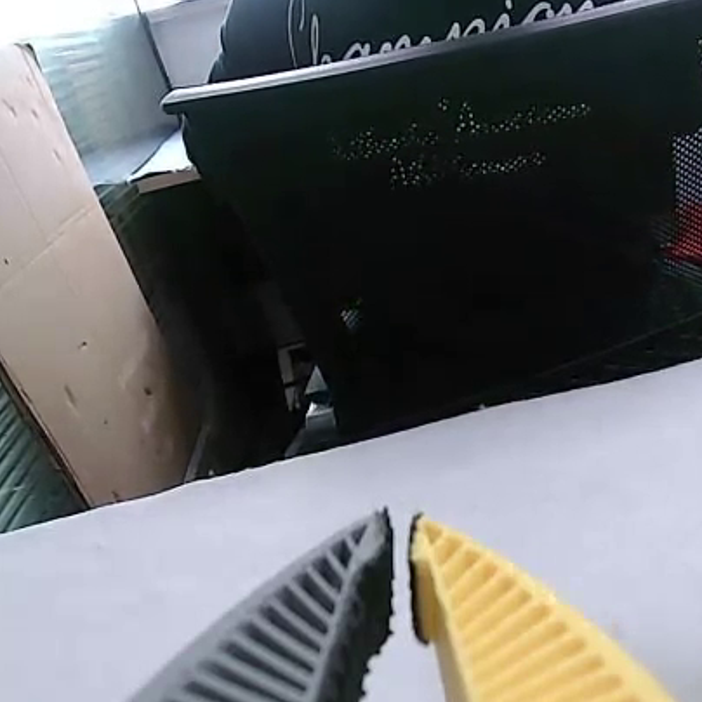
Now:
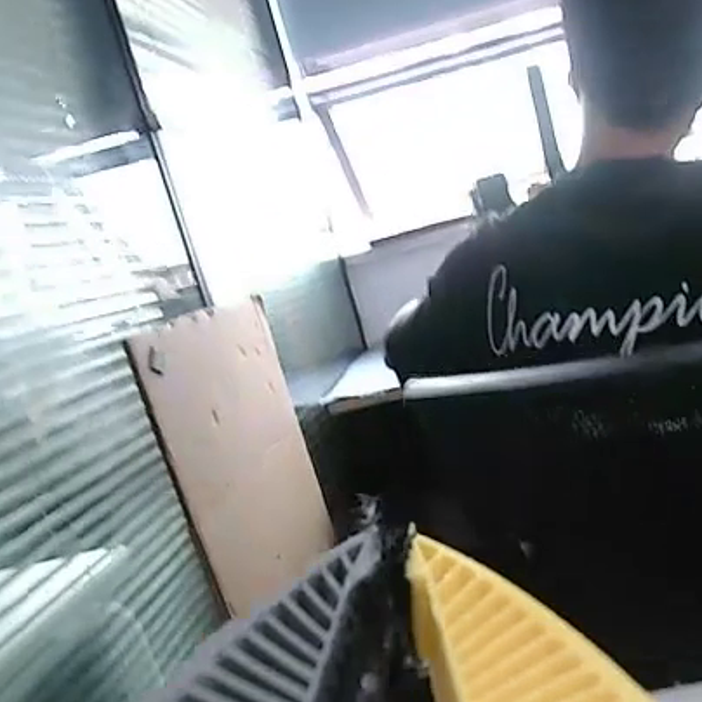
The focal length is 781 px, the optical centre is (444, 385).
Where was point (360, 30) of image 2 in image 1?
out of view
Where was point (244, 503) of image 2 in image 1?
[27, 287]
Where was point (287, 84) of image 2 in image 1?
out of view
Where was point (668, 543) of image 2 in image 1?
[489, 312]
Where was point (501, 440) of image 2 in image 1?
[307, 194]
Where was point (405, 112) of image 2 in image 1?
out of view
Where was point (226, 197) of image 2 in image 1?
out of view
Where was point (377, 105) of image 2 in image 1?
out of view
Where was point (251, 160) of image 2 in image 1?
out of view
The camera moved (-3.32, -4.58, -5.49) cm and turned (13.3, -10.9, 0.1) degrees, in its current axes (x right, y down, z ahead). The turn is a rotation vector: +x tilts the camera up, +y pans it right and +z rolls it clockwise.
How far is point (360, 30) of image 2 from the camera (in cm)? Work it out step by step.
Match in image 1: out of view, so can't triangulate
Depth by eye ≈ 175.8 cm
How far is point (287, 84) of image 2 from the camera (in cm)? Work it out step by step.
Match in image 1: out of view, so can't triangulate
Depth by eye ≈ 164.8 cm
